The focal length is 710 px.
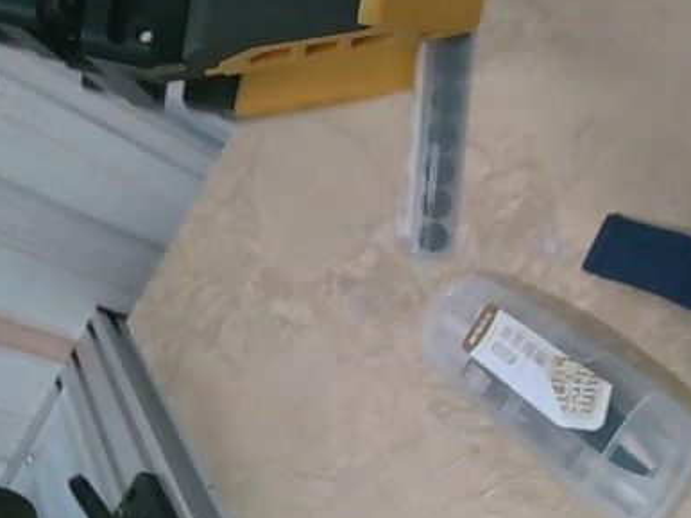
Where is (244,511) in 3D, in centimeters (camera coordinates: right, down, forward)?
(-5.4, 13.7, 37.8)

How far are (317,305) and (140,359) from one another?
0.700 feet

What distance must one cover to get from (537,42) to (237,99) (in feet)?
0.60

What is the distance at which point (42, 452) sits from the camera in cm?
61.2

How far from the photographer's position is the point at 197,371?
0.47m

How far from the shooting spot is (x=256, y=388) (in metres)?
0.41

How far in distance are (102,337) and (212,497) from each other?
24.3 cm

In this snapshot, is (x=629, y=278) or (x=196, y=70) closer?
(x=196, y=70)

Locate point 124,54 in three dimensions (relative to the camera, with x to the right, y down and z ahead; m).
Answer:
(-0.045, -0.041, 0.153)

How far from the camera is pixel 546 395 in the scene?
242 mm

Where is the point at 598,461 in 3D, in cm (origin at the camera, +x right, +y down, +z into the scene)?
(8.4, 6.7, 22.1)

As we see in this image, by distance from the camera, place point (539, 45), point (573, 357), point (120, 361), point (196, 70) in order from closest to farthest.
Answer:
point (196, 70)
point (573, 357)
point (539, 45)
point (120, 361)

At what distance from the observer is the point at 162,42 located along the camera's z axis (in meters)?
0.15

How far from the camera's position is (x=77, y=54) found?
162 mm

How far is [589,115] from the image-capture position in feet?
0.99

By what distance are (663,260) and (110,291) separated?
512 mm

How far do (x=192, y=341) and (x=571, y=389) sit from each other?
31.4 cm

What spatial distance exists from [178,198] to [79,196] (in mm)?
78

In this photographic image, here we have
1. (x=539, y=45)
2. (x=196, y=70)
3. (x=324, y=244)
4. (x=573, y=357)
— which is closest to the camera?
(x=196, y=70)

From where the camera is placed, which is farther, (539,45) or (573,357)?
(539,45)

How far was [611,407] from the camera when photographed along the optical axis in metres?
0.22

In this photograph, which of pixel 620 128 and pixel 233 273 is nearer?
pixel 620 128

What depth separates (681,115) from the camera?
266 mm
